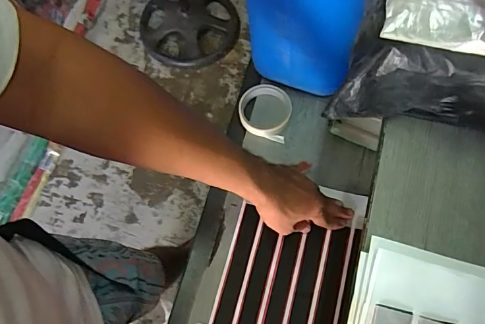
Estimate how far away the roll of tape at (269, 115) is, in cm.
68.3
